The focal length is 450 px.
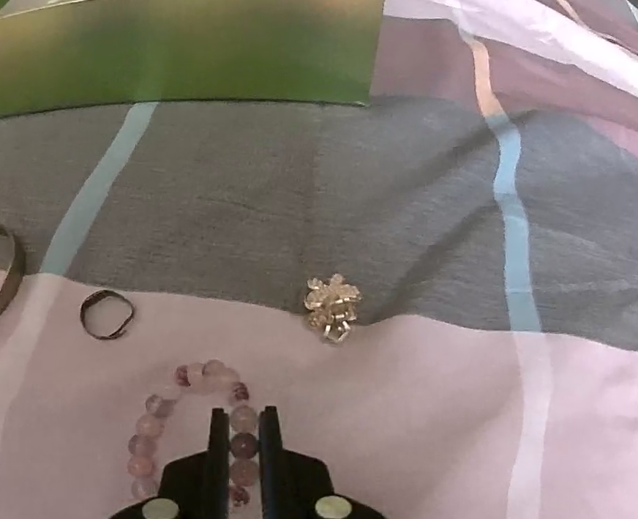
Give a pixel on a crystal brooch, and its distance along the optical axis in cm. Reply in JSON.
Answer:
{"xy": [332, 303], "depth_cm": 16.7}

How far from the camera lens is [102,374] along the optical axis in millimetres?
147

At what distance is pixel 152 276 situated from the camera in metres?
0.172

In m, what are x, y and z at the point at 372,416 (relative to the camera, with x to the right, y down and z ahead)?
(0.020, 0.054, 0.150)

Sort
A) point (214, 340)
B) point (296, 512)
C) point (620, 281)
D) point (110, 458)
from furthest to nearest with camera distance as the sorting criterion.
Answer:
point (620, 281) > point (214, 340) > point (110, 458) > point (296, 512)

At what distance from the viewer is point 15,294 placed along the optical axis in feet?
0.526

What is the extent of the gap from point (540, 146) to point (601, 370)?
130mm

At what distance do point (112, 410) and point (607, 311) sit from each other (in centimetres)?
22.3

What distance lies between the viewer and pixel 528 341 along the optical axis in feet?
0.571

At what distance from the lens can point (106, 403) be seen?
0.463 ft

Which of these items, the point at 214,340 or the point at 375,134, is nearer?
the point at 214,340

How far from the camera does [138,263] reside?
175 millimetres

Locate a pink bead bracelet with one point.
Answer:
(154, 416)

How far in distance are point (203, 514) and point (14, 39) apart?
246mm

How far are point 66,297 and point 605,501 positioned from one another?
239mm

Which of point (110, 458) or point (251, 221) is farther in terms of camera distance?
point (251, 221)

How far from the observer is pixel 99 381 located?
0.145 meters

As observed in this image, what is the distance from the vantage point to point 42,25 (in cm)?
18.0

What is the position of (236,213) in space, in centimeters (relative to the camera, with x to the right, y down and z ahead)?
(-3.5, -2.0, 19.4)
